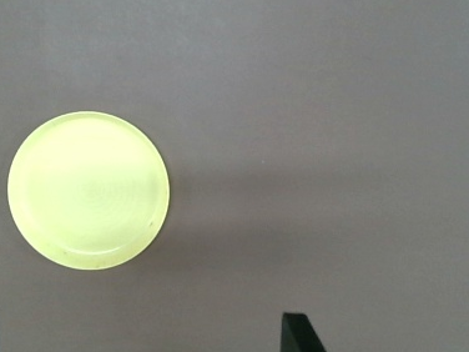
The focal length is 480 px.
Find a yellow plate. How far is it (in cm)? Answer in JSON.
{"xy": [87, 175], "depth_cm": 56.7}
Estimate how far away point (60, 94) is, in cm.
55.8
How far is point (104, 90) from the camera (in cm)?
55.8
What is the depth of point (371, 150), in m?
0.567
